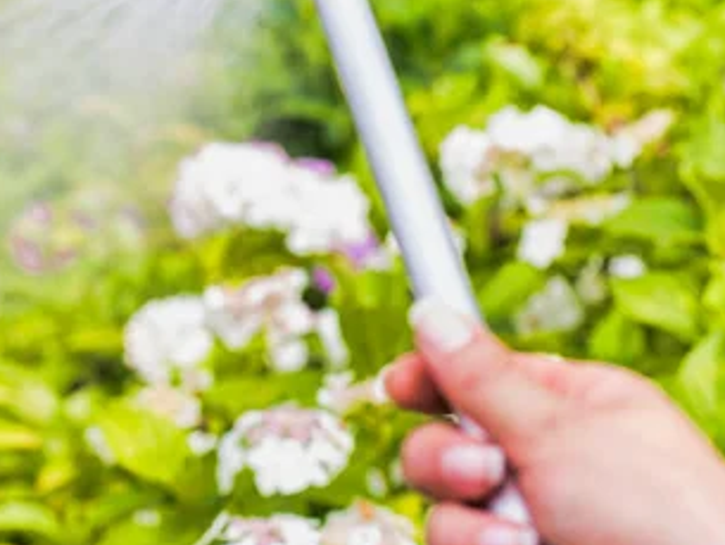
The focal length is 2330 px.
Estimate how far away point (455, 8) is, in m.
2.265
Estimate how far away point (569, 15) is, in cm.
206.0
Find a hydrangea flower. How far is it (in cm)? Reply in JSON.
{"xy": [269, 198], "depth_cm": 163.8}
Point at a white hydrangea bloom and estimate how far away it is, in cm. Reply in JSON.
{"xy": [536, 155], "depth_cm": 161.3}
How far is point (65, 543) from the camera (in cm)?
148.3
